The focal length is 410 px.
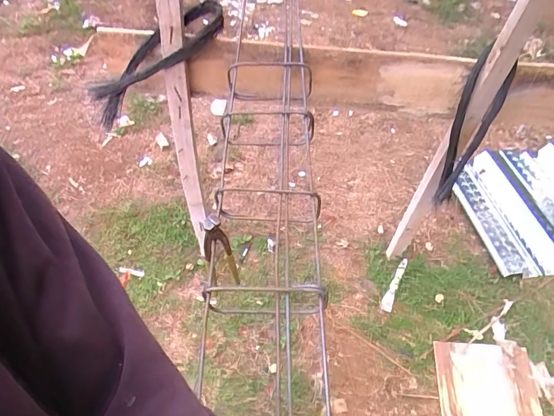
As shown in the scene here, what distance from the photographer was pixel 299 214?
5.611 feet

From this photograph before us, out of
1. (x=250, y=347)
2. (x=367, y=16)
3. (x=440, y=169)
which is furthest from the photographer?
(x=367, y=16)

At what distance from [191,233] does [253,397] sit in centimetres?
67.0

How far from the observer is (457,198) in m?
1.643

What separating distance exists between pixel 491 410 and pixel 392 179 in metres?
0.975

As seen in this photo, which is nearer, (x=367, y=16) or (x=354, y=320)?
(x=354, y=320)

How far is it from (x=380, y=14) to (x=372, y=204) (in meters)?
1.513

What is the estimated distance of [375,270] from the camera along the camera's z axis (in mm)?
1562

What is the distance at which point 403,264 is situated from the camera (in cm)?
155.2

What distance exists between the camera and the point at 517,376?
1299 millimetres

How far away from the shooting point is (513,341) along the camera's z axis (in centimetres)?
138.3

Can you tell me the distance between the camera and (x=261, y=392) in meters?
1.264

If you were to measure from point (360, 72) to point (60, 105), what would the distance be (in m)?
1.684

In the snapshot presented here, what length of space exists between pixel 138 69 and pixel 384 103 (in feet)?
2.130

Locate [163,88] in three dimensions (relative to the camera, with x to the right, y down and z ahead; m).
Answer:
(-0.308, -0.324, 1.140)

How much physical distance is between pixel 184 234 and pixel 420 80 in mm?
1022

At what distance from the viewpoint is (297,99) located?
3.421ft

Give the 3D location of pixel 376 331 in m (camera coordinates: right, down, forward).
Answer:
(0.349, 0.435, 1.430)

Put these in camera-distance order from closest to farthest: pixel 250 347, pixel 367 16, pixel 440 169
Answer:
pixel 440 169 → pixel 250 347 → pixel 367 16

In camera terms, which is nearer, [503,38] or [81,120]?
[503,38]

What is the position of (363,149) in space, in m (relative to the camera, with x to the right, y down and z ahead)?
(0.415, -0.278, 1.997)

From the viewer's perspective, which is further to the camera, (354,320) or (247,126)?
(247,126)

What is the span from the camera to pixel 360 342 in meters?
1.396
